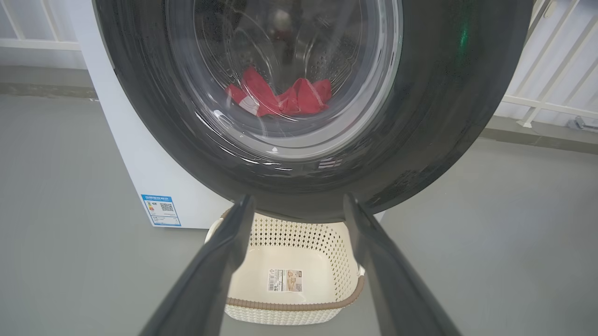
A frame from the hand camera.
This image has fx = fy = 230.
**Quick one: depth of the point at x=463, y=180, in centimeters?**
Approximately 99.2 cm.

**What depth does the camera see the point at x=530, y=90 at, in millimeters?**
Roughly 1179 mm from the viewpoint.

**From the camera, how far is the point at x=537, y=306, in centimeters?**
58.1 cm from the camera.

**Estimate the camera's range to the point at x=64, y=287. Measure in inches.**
Maybe 15.7 in.

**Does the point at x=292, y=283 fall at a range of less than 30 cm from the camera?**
no

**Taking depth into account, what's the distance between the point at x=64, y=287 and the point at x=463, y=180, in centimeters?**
About 130.9 cm.

